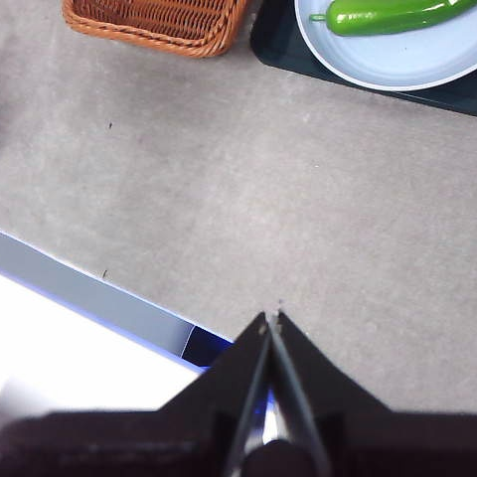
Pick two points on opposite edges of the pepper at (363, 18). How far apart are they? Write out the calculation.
True size ≈ 12.1 cm
Edges: (310, 18), (452, 18)
Size in pixels = 452 - 310 = 142 px
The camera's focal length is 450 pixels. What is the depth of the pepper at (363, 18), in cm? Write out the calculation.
Distance from the camera = focal length · true size / size in pixels = 450 · 12.1 / 142 = 38.3 cm
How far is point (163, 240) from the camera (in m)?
0.44
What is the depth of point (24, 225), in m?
0.50
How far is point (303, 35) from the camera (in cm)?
39.7
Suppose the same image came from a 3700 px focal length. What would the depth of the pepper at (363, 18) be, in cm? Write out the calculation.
Distance from the camera = focal length · true size / size in pixels = 3700 · 12.1 / 142 = 315.3 cm
